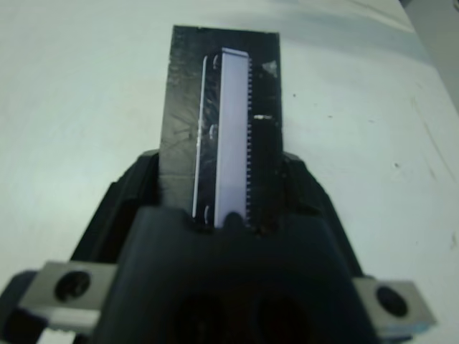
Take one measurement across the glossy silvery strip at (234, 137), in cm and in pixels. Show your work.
Physical span ~ 1.3 cm
Edges: (218, 137), (247, 138)
Apparent span = sqrt((247 - 218)**2 + (138 - 137)**2) = 29 px
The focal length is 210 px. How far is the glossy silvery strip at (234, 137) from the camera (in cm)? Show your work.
Depth = focal length * physical span / apparent span = 210 * 1.3 / 29 = 9.4 cm
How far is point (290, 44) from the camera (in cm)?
18.5
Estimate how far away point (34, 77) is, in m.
0.123
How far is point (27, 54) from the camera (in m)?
0.128
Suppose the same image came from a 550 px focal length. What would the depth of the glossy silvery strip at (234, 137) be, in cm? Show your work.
Depth = focal length * physical span / apparent span = 550 * 1.3 / 29 = 24.7 cm
